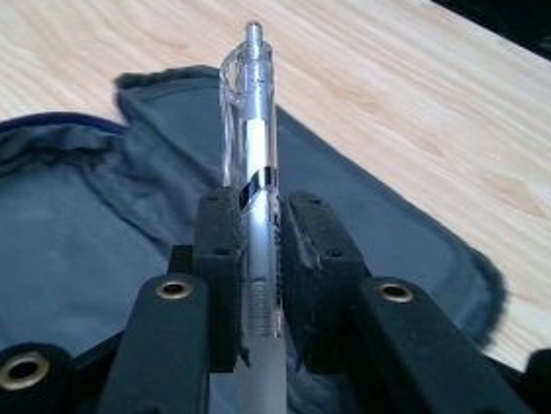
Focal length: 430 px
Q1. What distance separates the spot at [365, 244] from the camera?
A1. about 207 millimetres

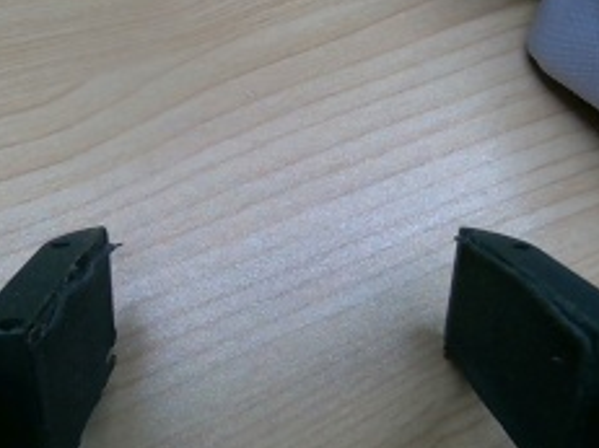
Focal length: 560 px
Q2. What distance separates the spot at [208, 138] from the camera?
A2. about 129 millimetres

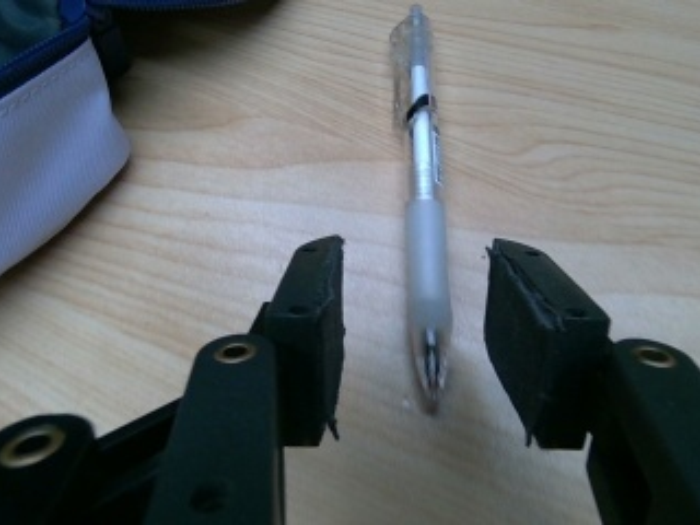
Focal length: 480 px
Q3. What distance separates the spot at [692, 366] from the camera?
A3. about 63 millimetres

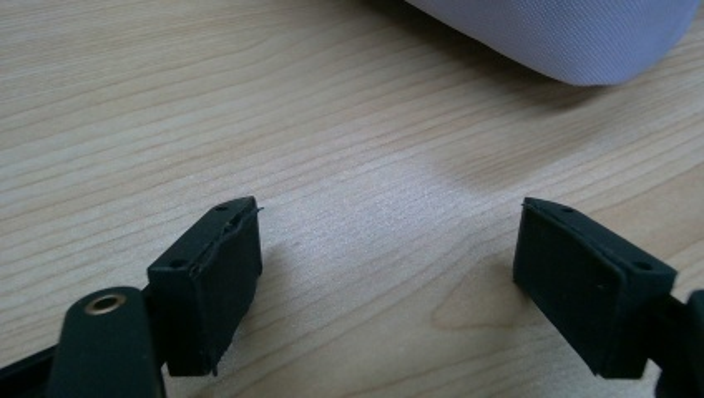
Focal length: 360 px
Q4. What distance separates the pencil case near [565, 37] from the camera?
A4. about 105 millimetres

